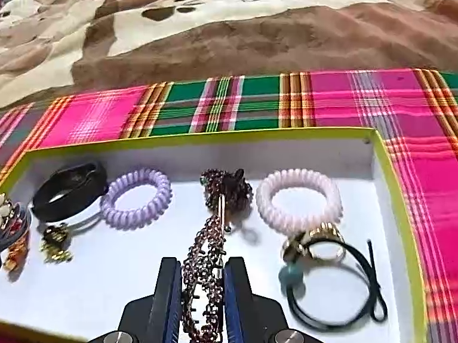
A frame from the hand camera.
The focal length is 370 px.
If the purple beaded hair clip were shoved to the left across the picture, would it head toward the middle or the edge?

the edge

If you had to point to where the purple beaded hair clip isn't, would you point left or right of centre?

right

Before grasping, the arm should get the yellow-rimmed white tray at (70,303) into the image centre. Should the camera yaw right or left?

left

